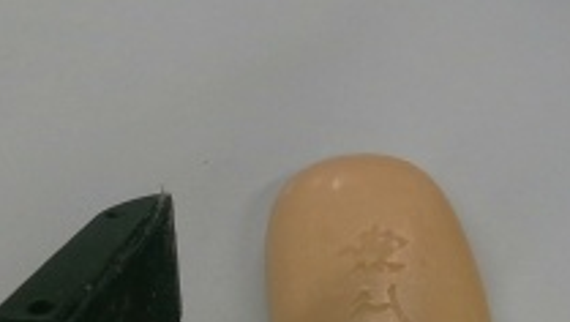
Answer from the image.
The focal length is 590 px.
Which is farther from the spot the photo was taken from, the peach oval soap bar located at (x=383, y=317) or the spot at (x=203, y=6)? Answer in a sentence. Of the two, the peach oval soap bar located at (x=383, y=317) and the spot at (x=203, y=6), the farther is the spot at (x=203, y=6).
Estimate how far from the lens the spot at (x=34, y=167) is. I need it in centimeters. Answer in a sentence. The estimated depth of the spot at (x=34, y=167) from the camera is 20.3 cm.
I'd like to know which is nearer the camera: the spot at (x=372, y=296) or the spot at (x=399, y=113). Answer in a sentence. In the depth comparison of the spot at (x=372, y=296) and the spot at (x=399, y=113), the closer one is the spot at (x=372, y=296).
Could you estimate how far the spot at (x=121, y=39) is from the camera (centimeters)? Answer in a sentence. The camera is separated from the spot at (x=121, y=39) by 23.5 cm.
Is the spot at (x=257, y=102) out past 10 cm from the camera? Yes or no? Yes.
